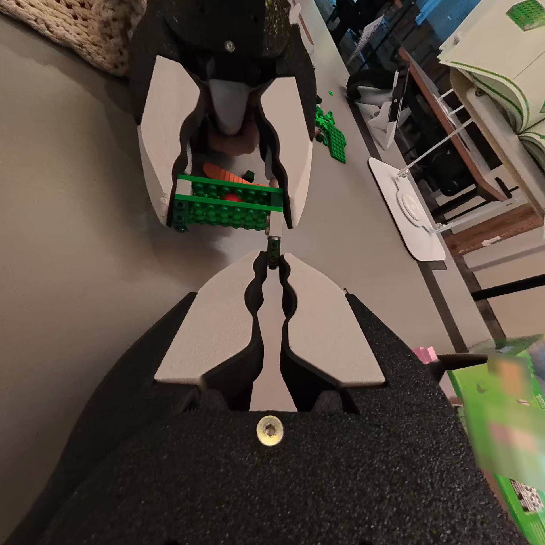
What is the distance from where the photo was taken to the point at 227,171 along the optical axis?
229mm

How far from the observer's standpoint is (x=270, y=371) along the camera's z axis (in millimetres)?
172

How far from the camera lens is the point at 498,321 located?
9.507 feet

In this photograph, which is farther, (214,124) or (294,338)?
(214,124)

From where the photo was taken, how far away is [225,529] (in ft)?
0.122

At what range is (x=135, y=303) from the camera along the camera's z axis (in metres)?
0.141

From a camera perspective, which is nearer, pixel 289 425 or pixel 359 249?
pixel 289 425

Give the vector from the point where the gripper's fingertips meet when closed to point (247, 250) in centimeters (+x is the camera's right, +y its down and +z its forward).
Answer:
(-2.2, -1.0, 6.1)

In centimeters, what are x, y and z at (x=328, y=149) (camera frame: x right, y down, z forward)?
(9.1, -20.1, 37.3)

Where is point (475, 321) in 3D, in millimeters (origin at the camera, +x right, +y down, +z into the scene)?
(393, 96, 444)

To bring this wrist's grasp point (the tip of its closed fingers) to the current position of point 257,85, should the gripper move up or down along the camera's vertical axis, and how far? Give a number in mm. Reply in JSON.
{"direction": "up", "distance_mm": 114}

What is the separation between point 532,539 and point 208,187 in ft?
1.244

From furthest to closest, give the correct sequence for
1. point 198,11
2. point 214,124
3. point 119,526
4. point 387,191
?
point 387,191, point 214,124, point 198,11, point 119,526

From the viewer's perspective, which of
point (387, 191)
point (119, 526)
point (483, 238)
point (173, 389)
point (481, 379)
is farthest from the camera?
point (483, 238)

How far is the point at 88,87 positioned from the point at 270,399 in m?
0.275

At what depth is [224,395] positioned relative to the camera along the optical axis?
7.0 centimetres

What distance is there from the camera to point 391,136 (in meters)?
0.515

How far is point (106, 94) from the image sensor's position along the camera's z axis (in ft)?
0.604

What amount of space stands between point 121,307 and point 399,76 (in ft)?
2.071

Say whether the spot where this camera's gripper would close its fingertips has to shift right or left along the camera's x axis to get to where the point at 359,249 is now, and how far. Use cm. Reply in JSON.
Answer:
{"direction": "right", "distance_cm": 11.8}

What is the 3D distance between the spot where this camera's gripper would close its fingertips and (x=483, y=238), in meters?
2.537

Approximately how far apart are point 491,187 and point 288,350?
185.9cm

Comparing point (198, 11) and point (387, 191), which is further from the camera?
point (387, 191)

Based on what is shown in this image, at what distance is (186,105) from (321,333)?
145mm

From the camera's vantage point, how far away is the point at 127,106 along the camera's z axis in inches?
7.58

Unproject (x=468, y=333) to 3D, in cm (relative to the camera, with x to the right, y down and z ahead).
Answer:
(34.5, 10.8, 40.3)

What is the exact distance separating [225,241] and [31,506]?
0.169 m
